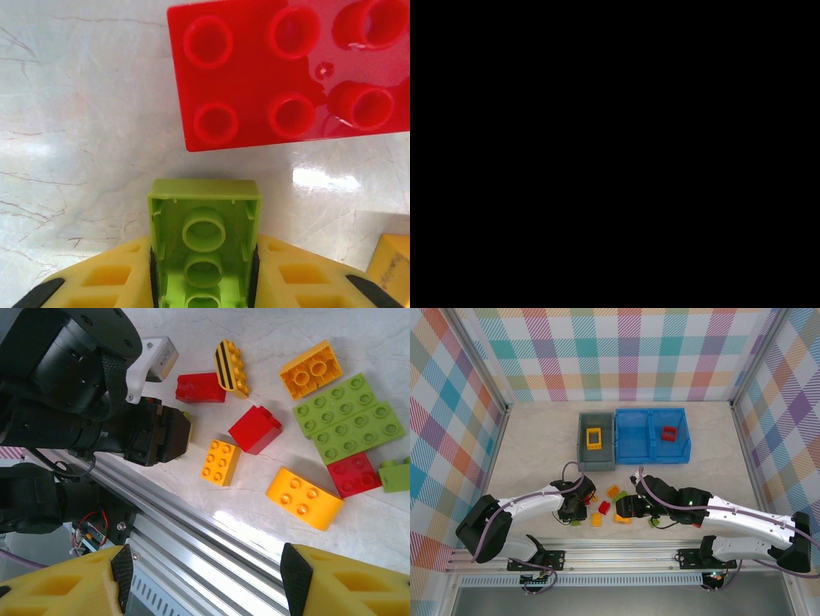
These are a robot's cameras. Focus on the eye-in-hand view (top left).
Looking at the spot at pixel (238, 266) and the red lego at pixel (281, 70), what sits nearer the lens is the red lego at pixel (281, 70).
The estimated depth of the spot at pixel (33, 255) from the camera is ten centimetres.
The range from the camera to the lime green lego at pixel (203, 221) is eight centimetres.
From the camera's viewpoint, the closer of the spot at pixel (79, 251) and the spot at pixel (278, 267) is the spot at pixel (278, 267).
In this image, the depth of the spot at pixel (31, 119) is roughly eight centimetres.
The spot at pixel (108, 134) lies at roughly eight centimetres from the camera.
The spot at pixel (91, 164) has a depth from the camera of eight centimetres.
